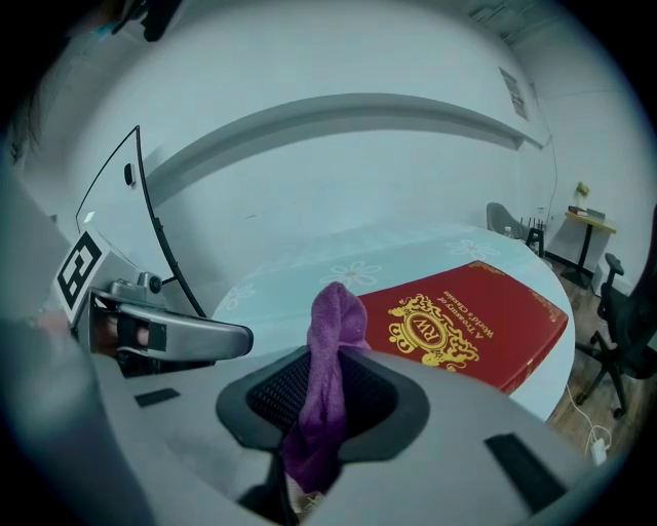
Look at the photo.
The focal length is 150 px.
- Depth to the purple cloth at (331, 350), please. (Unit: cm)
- 9.6 centimetres
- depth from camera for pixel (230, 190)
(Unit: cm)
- 74.8 centimetres
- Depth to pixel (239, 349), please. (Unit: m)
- 0.104 metres
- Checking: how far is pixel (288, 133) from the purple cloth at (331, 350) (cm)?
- 99.7 centimetres
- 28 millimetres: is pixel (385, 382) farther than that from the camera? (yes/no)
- Yes
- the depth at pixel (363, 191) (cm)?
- 83.6 centimetres
